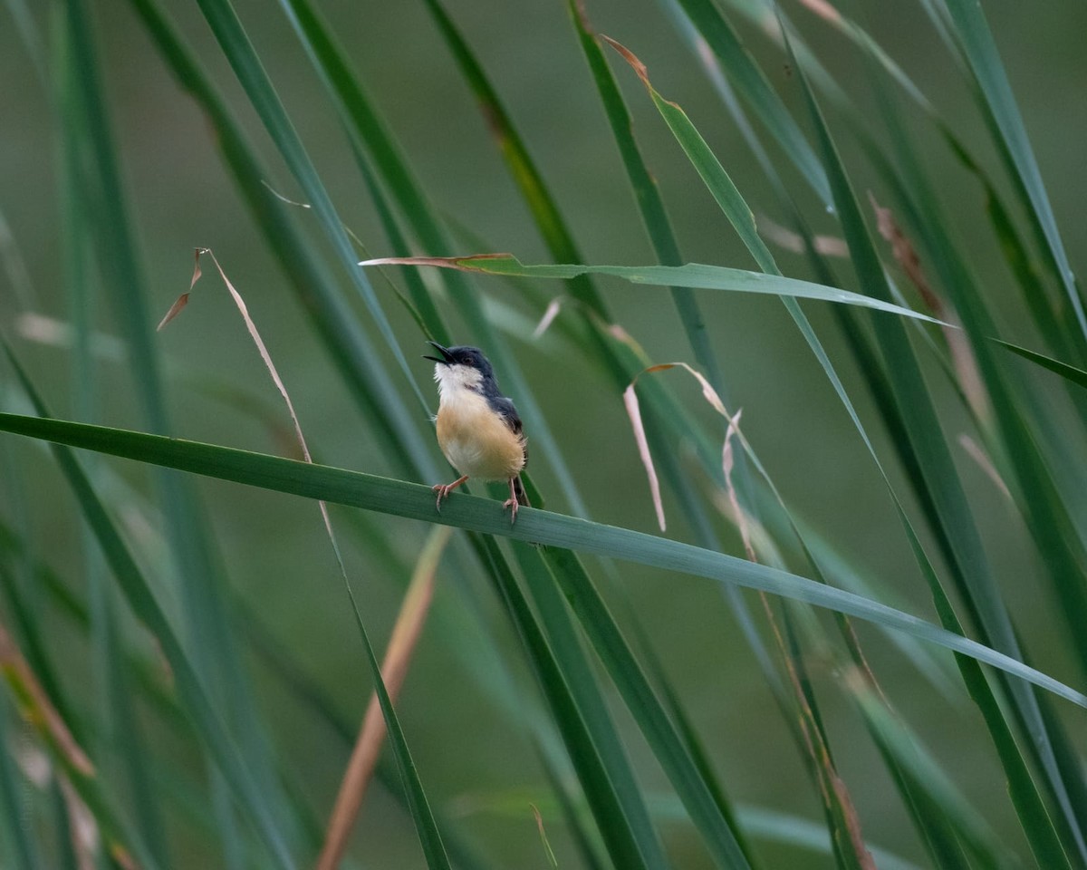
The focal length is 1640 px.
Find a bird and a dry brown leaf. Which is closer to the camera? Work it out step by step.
Bird: pixel (477, 424), depth ≈ 97.9 cm
Dry brown leaf: pixel (643, 449), depth ≈ 83.4 cm
Compare the depths: 83.4 < 97.9
Closer: dry brown leaf
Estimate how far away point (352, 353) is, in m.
0.816
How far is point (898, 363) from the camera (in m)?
0.735
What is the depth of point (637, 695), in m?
0.712
